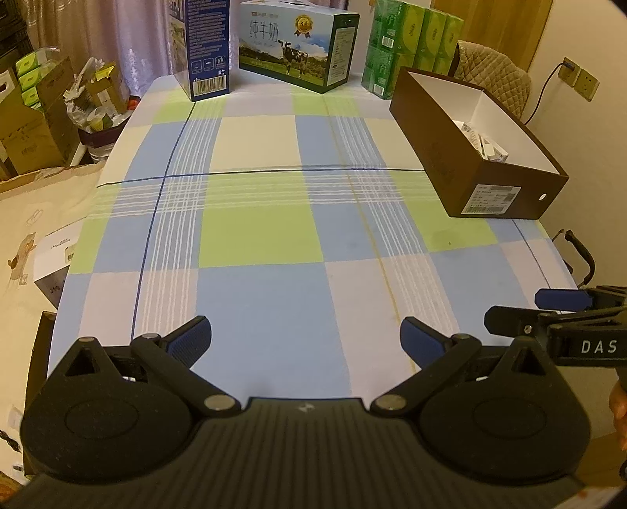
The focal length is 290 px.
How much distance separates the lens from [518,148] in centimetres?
48.4

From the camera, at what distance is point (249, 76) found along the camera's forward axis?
636mm

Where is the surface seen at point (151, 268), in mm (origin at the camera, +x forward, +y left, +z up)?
(313, 186, -20)

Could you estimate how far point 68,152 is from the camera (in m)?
0.82

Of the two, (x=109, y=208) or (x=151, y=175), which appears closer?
(x=109, y=208)

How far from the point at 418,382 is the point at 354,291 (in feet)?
0.86

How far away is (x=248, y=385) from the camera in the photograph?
25.6cm

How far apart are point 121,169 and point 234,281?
297 mm

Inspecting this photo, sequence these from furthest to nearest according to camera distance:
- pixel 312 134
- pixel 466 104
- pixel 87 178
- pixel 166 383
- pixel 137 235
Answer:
1. pixel 87 178
2. pixel 466 104
3. pixel 312 134
4. pixel 137 235
5. pixel 166 383

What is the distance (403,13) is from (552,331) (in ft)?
2.15

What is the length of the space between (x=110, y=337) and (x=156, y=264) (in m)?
0.10

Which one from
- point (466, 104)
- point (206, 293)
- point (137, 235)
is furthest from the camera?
point (466, 104)

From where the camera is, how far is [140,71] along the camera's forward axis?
113.5cm

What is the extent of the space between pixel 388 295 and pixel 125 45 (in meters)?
1.61

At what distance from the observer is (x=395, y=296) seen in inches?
13.05

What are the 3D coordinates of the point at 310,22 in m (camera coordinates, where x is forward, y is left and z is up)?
(0.479, -0.005, 0.484)

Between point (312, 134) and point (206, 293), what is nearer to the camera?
point (206, 293)

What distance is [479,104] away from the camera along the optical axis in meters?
0.58

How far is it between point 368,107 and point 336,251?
1.362 ft

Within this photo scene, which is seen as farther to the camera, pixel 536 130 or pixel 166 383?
pixel 536 130

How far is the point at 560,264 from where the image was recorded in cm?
39.5

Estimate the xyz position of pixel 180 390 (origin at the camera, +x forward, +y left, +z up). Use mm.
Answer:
(63, 33, -35)

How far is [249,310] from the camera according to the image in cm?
30.1
